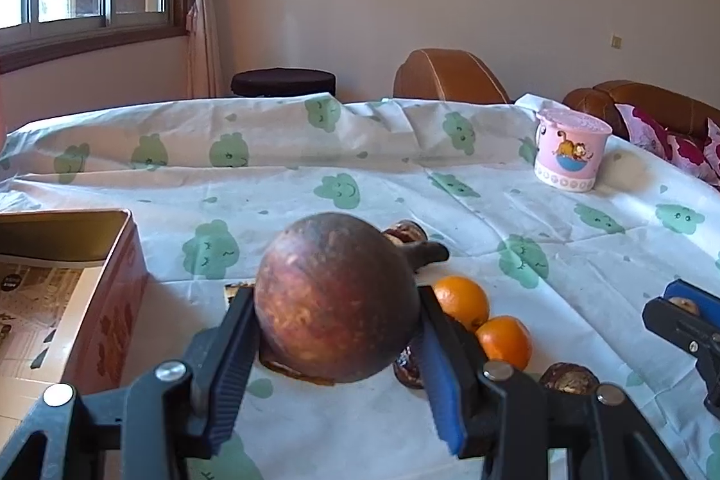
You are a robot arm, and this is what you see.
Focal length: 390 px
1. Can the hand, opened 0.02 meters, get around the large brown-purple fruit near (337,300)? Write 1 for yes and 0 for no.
0
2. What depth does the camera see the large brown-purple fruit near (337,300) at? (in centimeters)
8.9 centimeters
